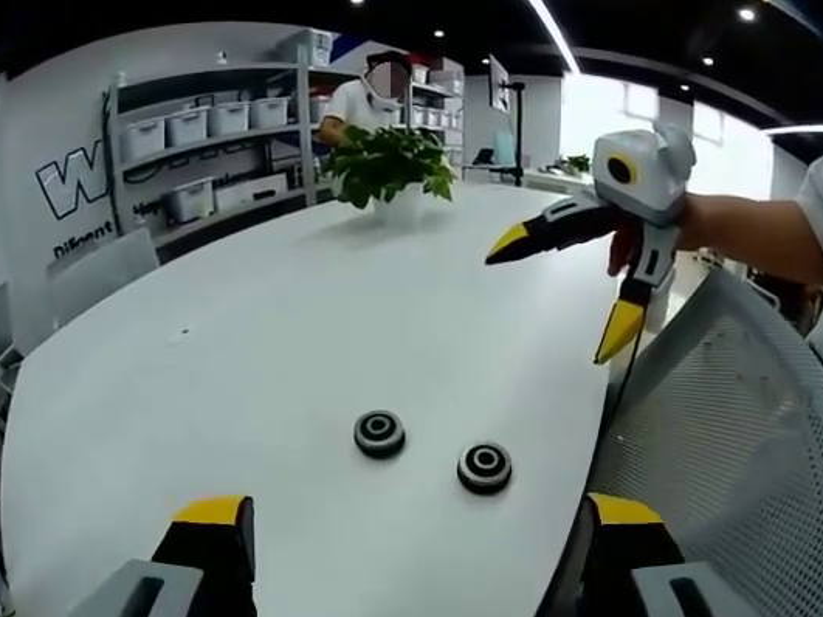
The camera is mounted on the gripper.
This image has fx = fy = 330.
Quick check: width of the small metal wheel at [380, 434], in cm? Tell me briefly. Answer: The true width of the small metal wheel at [380, 434] is 4.3 cm.
If I'm looking through this camera, how far away is the small metal wheel at [380, 434], in cm? Tell me briefly. Answer: From the lens, the small metal wheel at [380, 434] is about 26.5 cm away.
camera to the potted plant at [391, 166] distance pls
In cm, please. Tell me briefly. Answer: Seen from the camera, the potted plant at [391, 166] lies at a depth of 74.8 cm.
